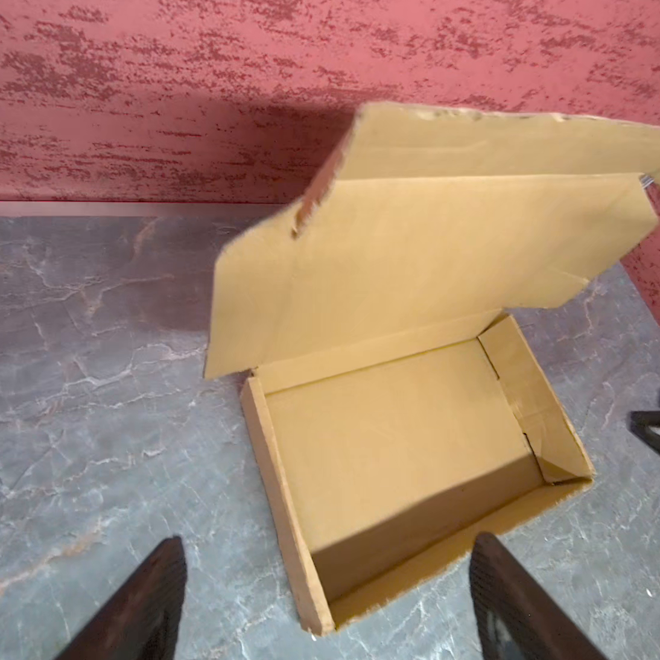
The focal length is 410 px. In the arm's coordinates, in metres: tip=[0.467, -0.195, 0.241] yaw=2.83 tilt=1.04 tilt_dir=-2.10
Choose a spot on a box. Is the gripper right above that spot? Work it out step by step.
Box: pixel (461, 213)
Going straight down, the gripper lands at: (215, 573)
Offset right in the picture ≈ 0.095 m
Offset up in the picture ≈ 0.167 m
Picture right, in the arm's axes = (cos(yaw), sin(yaw)) = (cos(2.83), sin(2.83)) = (-0.952, 0.307)
Picture up, in the arm's axes = (-sin(yaw), cos(yaw)) = (-0.307, -0.952)
Move = offset right × picture right + offset up × picture up = 0.095 × (-0.952, 0.307) + 0.167 × (-0.307, -0.952) = (-0.142, -0.130) m
Target = tip + move = (0.467, -0.195) + (-0.142, -0.130) = (0.325, -0.325) m
Length of the move = √((-0.142)² + (-0.130)²) = 0.193 m
Lined up (within 0.02 m)? 0.193 ≥ 0.02, so no
